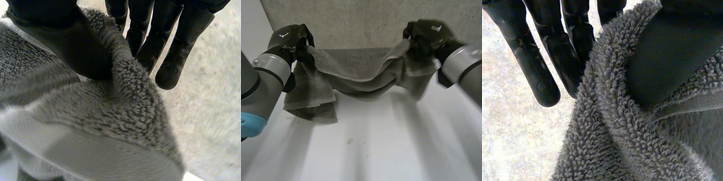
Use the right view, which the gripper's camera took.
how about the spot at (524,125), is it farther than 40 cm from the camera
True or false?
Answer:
true
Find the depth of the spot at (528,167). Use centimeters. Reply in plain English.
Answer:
Its depth is about 63.3 cm.
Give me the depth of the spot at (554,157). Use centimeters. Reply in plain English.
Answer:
64.8 cm from the camera.
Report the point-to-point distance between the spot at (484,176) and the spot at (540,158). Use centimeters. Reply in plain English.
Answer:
Roughly 18.2 cm in a straight line.
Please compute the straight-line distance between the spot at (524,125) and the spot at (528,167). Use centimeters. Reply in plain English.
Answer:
Close to 14.3 cm.
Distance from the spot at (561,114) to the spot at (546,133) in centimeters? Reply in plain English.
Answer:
Around 7.9 cm.
